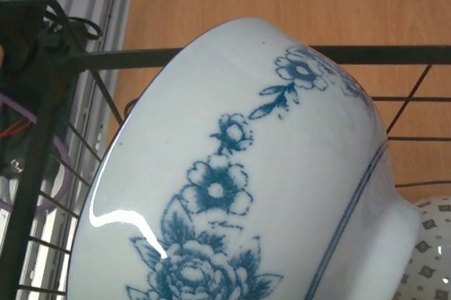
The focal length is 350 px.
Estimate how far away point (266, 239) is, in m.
0.066
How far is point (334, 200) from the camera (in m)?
0.070
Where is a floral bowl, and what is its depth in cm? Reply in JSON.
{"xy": [246, 229], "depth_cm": 6.5}
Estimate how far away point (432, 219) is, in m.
0.261
